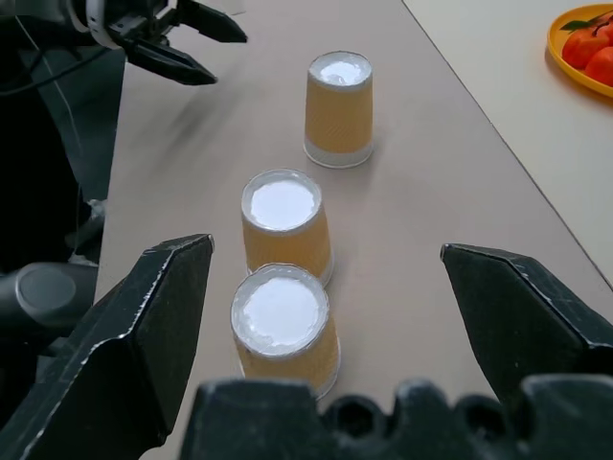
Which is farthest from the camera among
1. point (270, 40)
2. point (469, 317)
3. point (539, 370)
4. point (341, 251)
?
point (270, 40)

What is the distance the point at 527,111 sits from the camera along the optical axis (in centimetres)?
40.4

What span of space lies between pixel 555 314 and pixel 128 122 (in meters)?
0.440

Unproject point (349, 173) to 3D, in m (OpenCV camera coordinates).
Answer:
(0.045, -0.052, 0.359)

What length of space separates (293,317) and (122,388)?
14.0cm

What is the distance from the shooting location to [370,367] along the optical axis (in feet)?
0.831

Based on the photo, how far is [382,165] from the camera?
0.365m

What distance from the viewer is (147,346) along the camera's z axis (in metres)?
0.061

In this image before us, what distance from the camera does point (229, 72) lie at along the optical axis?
467 millimetres

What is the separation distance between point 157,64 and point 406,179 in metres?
0.256

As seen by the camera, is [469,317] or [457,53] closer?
[469,317]

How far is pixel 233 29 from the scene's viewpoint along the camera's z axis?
0.406 m

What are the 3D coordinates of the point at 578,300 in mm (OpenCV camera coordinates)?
(49, 13, 66)

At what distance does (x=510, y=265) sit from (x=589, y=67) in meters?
0.473

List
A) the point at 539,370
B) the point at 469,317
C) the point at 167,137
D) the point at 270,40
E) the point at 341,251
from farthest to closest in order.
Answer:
1. the point at 270,40
2. the point at 167,137
3. the point at 341,251
4. the point at 469,317
5. the point at 539,370

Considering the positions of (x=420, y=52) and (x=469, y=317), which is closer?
(x=469, y=317)

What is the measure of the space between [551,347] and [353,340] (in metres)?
0.209

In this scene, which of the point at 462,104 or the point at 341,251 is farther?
the point at 462,104

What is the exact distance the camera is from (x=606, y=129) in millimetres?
381

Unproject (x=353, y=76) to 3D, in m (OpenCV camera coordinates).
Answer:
(0.044, -0.128, 0.316)

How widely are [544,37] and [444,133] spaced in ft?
0.843

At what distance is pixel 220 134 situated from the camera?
1.308 ft

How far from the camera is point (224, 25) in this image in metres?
0.403
